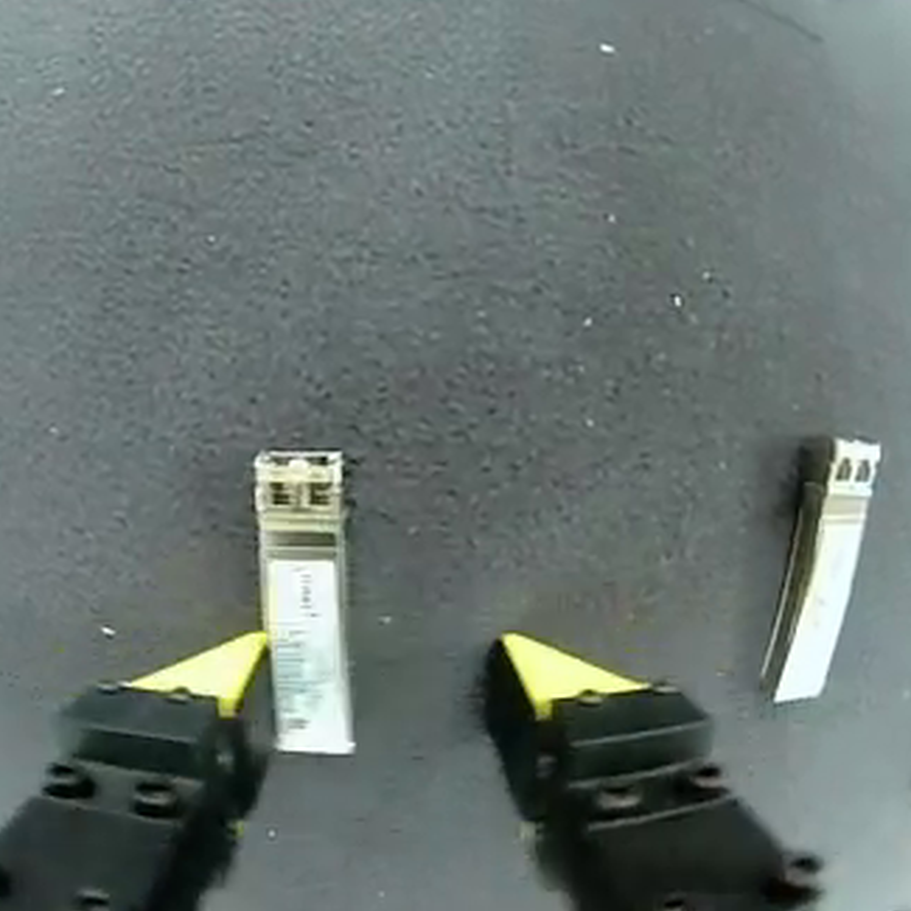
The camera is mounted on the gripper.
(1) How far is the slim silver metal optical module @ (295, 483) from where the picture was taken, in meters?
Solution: 0.098
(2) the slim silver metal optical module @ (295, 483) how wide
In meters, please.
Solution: 0.015
